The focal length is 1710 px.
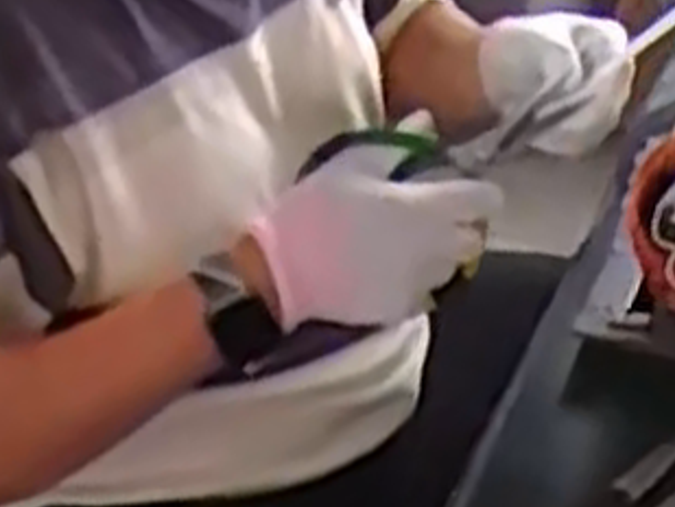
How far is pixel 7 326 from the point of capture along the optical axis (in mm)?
1006

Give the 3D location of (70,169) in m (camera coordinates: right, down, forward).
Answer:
(-0.146, -0.047, 0.974)

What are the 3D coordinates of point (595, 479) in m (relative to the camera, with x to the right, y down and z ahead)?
(0.149, 0.131, 0.985)

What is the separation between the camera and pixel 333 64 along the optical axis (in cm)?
114.1

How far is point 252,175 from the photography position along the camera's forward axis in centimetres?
105.8

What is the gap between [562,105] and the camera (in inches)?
38.09

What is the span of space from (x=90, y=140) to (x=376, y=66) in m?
0.28

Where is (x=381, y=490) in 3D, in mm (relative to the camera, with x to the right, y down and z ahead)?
(28, 145, 1063)

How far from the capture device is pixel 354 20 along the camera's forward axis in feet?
3.80

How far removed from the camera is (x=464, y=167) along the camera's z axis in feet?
3.31

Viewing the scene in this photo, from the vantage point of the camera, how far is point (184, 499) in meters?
1.10

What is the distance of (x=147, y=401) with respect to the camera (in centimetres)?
100.2

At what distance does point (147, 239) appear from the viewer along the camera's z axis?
985 mm
